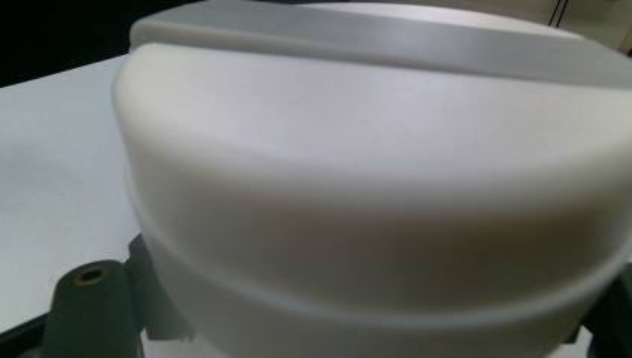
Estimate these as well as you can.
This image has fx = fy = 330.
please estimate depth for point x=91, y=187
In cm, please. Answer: 20.3
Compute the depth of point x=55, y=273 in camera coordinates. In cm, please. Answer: 15.7
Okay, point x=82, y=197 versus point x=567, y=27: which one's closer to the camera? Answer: point x=82, y=197
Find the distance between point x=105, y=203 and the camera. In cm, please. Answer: 19.2
